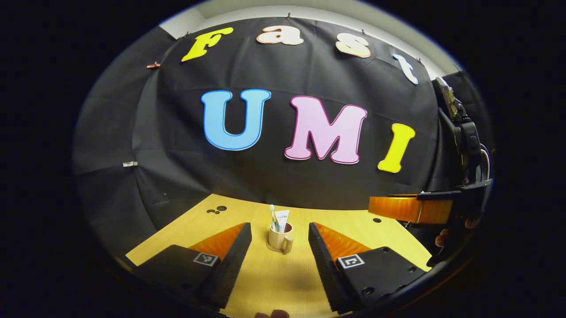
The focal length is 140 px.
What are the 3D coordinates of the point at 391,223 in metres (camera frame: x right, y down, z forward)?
(0.652, 0.414, 0.587)

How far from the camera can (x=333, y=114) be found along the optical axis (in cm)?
55.9

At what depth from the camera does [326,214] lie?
0.73 meters

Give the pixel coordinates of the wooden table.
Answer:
[265, 283]

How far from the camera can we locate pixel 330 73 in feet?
1.64

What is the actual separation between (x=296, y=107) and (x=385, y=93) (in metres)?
0.48

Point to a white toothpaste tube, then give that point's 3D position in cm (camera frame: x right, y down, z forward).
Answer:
[282,218], at (-0.3, 20.6, 42.7)

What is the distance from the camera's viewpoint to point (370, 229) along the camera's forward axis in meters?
0.56

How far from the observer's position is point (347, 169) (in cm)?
64.3

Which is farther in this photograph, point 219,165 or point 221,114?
point 219,165

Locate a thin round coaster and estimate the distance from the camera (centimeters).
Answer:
(271,248), 42.2 centimeters

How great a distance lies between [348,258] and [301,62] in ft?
2.39

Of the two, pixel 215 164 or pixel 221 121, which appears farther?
pixel 215 164

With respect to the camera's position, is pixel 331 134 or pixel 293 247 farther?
pixel 331 134

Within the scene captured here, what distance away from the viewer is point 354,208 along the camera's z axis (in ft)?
2.43

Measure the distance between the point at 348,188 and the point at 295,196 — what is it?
29.1 centimetres

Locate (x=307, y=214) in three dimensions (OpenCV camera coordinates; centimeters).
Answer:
(13.3, 32.1, 71.1)

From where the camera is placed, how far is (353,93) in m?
0.52

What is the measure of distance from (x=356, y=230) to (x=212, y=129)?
895 millimetres

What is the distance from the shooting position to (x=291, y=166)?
0.66 m
